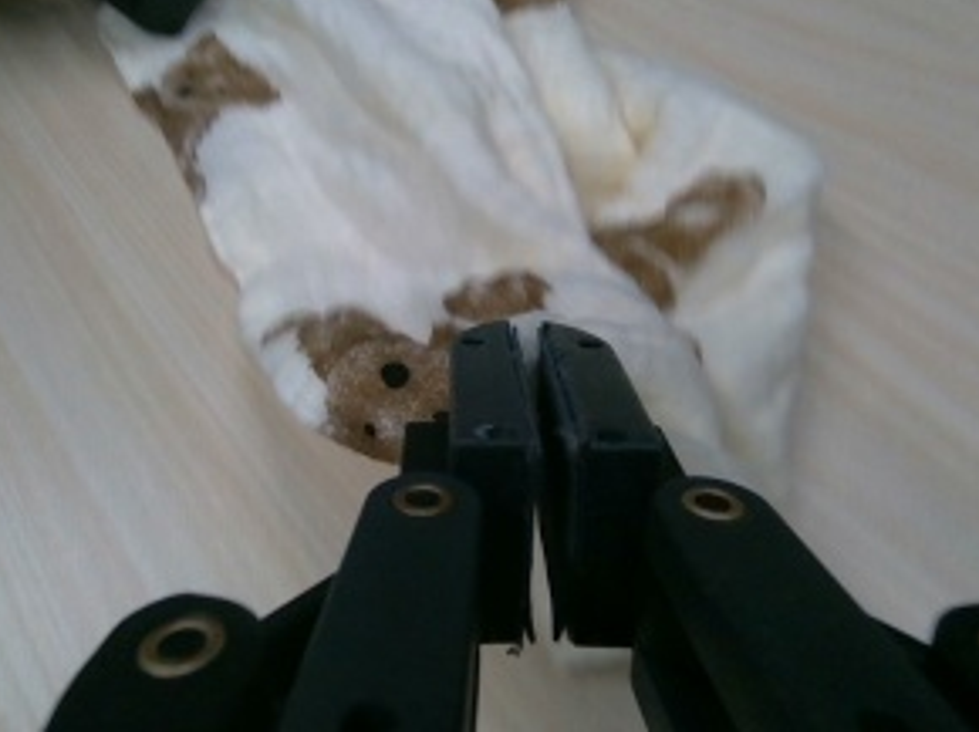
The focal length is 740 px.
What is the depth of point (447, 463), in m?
0.08
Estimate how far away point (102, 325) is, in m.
0.19
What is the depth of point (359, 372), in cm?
16.6
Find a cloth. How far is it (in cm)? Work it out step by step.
Location: (460, 170)
Edges: (184, 168), (807, 223)
Size in pixels = √((807 - 184)² + (223 - 168)²) = 625 px
Physical size ≈ 16.4 cm
Distance = focal length × physical size / size in pixels = 740 × 16.4 / 625 = 19.4 cm
